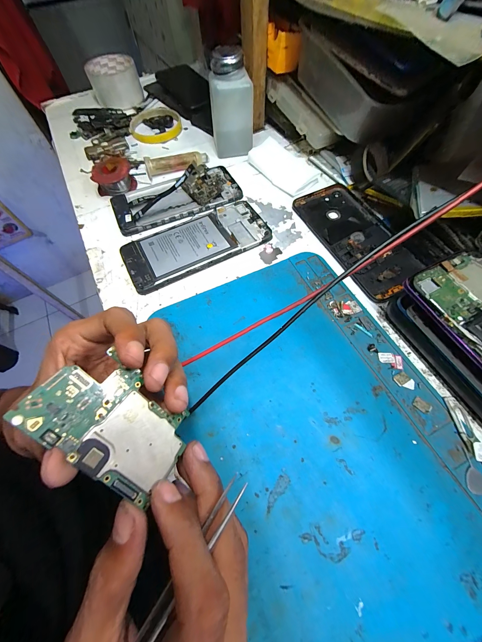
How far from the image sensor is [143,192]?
0.312m

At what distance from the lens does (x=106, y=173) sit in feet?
1.016

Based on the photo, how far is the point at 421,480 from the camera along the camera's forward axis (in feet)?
0.547

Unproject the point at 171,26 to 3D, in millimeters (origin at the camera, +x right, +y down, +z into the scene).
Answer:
(-155, -662, 538)

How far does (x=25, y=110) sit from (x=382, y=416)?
1413 mm

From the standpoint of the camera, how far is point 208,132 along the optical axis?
39.9 cm

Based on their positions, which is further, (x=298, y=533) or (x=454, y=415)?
(x=454, y=415)

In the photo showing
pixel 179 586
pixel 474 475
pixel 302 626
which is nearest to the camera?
pixel 179 586

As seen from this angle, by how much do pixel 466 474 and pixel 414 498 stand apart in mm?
42

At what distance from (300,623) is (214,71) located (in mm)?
500

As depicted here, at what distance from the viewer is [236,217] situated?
0.289 meters

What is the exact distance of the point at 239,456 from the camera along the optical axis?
176 millimetres

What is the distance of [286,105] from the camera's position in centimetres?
34.3

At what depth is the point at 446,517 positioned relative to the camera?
0.514 feet

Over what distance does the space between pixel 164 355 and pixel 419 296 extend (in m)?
0.184

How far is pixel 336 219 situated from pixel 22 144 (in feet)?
4.158

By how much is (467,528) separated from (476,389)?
0.090 m

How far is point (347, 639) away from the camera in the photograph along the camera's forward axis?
0.434 ft

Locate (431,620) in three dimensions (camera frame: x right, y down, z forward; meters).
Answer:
(0.108, 0.170, 0.136)

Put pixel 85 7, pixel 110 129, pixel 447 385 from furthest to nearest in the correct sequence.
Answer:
pixel 85 7
pixel 110 129
pixel 447 385

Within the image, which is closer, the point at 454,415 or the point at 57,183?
the point at 454,415

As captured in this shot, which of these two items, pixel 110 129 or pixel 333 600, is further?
pixel 110 129

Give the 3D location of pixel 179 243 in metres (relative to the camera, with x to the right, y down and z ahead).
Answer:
(-0.068, -0.087, 0.267)
